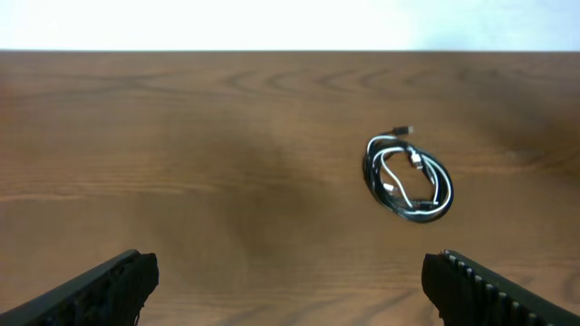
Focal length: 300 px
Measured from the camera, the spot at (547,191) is 0.544 metres away.
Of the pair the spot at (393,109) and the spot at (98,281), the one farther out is the spot at (393,109).
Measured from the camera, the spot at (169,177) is 0.497 metres away.
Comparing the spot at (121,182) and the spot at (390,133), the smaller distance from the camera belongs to the spot at (121,182).
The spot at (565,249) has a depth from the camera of 0.489 metres.
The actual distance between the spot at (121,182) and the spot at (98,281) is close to 0.476 metres.
